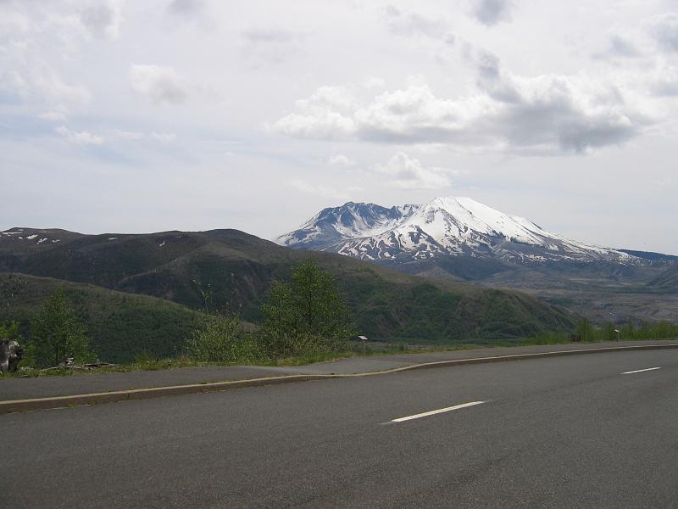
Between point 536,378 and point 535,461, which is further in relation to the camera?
point 536,378

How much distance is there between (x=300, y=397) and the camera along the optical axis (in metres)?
11.8

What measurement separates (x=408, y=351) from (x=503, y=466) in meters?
18.7

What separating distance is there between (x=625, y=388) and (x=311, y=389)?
298 inches

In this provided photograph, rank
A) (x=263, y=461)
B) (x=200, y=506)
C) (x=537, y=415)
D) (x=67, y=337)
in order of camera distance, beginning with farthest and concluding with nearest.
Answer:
(x=67, y=337) → (x=537, y=415) → (x=263, y=461) → (x=200, y=506)

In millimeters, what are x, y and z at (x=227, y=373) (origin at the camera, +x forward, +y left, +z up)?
(14250, 2579, -2756)

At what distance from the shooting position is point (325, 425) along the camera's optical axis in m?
9.01

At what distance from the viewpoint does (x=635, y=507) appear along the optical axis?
19.8 ft

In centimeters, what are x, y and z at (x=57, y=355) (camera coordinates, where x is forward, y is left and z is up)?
(6738, 3083, -1108)

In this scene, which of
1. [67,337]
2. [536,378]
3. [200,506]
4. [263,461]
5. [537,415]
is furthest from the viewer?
[67,337]

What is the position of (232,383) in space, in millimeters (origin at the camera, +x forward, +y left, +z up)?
(12789, 2209, -2667)

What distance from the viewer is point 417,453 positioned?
24.7 feet

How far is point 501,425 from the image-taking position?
374 inches

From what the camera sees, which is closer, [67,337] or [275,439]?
[275,439]

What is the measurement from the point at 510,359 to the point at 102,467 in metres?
18.7

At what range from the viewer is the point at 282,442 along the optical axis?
25.8 ft

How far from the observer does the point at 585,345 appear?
102ft

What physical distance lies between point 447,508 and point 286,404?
18.2ft

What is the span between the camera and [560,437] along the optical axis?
8.88m

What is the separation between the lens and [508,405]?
11391mm

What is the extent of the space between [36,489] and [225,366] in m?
10.5

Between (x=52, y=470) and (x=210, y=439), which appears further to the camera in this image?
(x=210, y=439)

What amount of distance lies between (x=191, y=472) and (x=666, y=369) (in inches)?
730
